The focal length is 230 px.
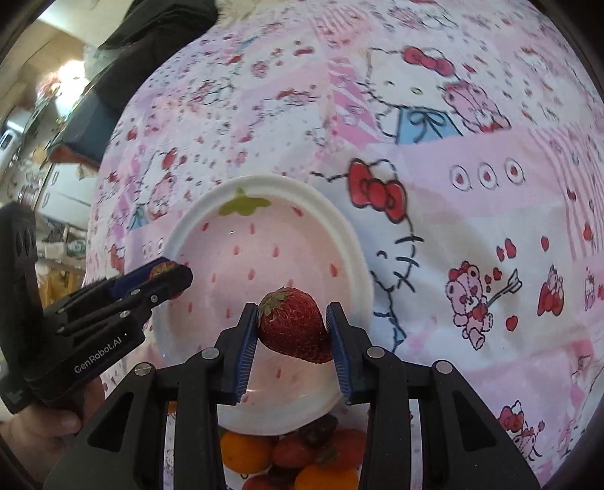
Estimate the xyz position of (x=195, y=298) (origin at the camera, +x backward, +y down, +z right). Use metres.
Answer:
(-0.204, 0.045, -0.092)

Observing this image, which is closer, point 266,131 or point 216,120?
point 266,131

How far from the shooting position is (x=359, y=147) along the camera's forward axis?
140 mm

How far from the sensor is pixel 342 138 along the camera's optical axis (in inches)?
5.82

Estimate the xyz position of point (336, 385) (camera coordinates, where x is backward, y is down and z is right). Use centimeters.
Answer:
(-11.6, 7.7, 2.5)

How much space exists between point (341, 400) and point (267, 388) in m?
0.057

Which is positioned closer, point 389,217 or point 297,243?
point 389,217

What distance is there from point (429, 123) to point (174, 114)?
360mm

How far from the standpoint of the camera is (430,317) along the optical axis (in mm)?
115

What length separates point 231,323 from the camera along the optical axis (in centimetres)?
18.3

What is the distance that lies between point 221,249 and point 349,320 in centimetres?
13.0

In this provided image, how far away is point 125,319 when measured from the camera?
0.304ft

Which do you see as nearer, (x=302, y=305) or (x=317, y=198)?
(x=302, y=305)

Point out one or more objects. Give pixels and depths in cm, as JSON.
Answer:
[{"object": "larger strawberry", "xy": [293, 325], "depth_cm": 10.0}]

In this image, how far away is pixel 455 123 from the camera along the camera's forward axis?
11.6cm

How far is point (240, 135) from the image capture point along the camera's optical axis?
214 mm

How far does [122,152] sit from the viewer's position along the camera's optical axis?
30.8 cm

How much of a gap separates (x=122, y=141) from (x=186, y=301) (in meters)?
0.344
